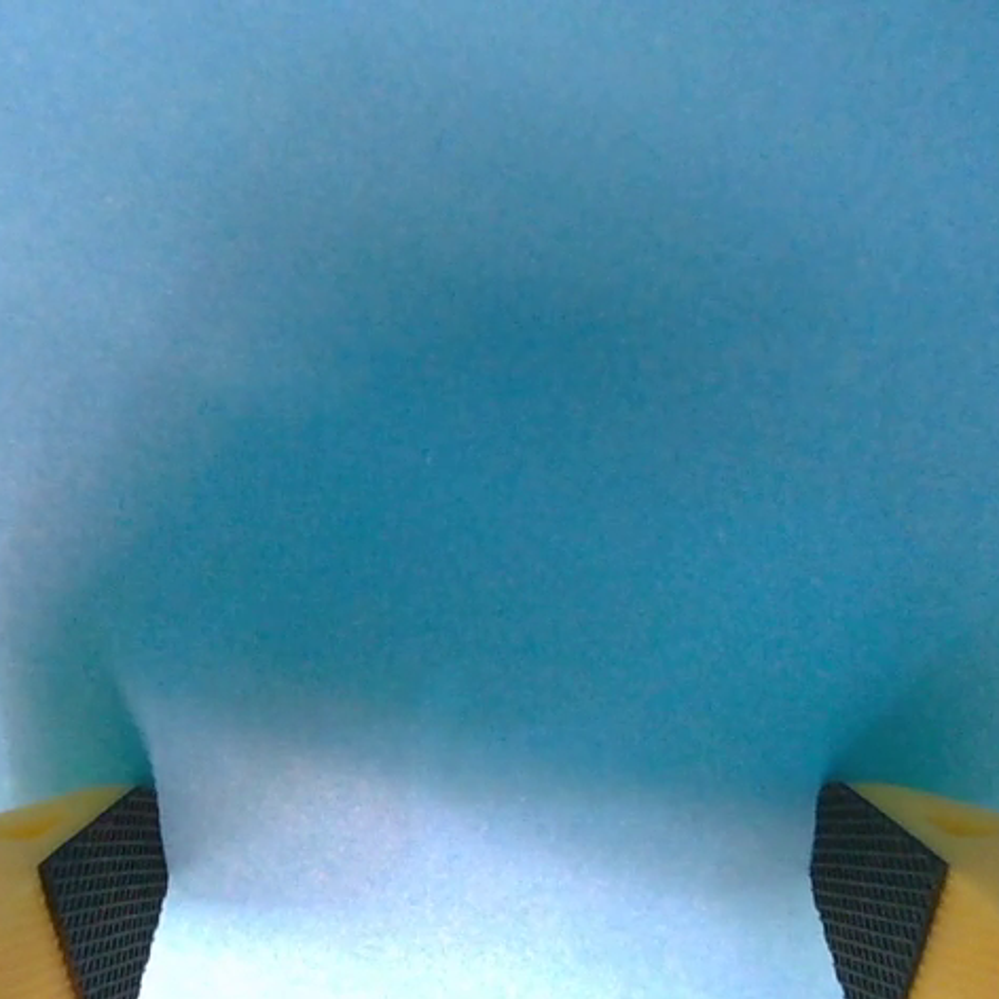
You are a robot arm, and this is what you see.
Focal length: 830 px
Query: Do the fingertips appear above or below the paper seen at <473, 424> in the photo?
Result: below
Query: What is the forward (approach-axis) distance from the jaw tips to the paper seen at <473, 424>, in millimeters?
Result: 6 millimeters
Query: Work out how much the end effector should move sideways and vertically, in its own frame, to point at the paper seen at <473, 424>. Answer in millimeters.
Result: left by 2 millimeters, up by 45 millimeters
